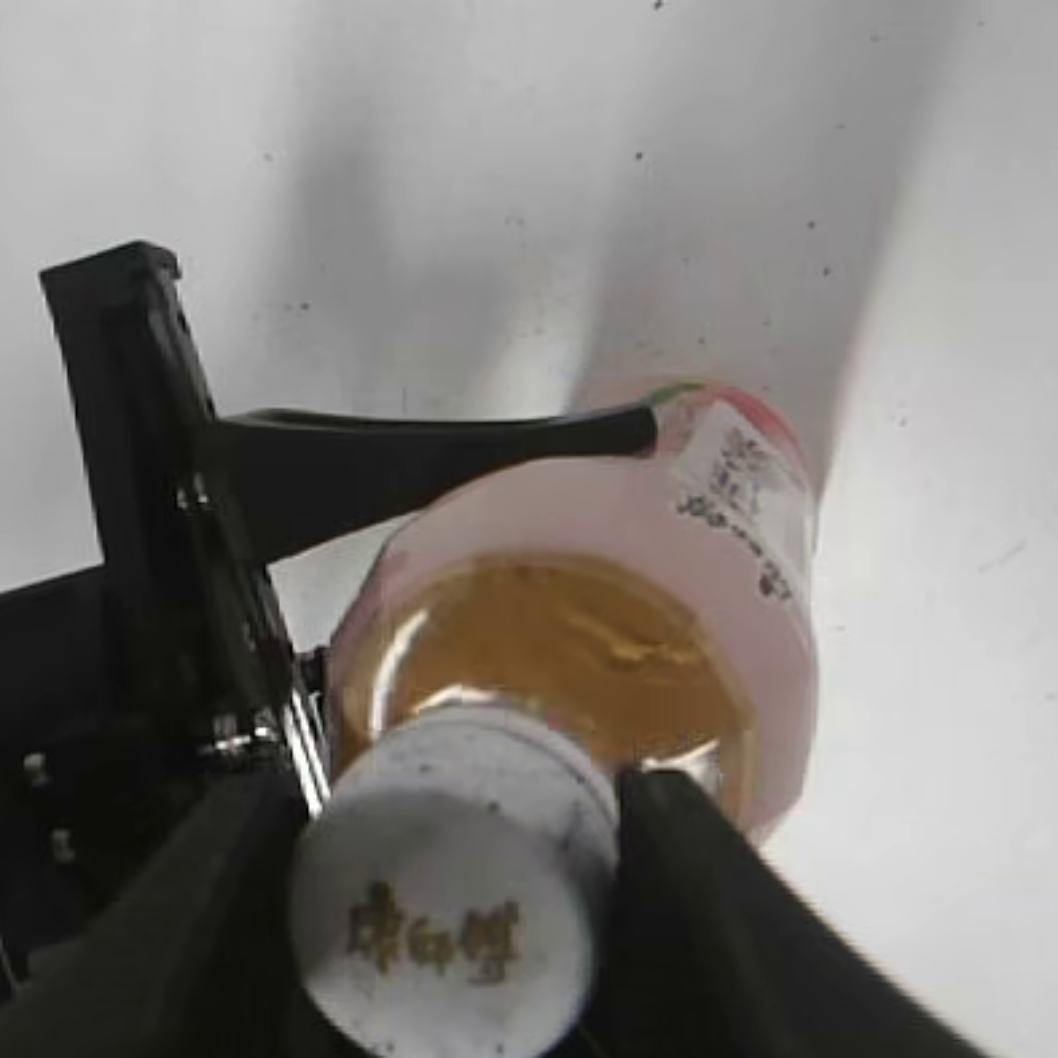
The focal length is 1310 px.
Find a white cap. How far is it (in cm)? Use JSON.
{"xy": [449, 927], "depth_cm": 10.7}
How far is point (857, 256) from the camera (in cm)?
29.1
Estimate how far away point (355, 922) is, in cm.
10.8
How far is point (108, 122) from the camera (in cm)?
33.4
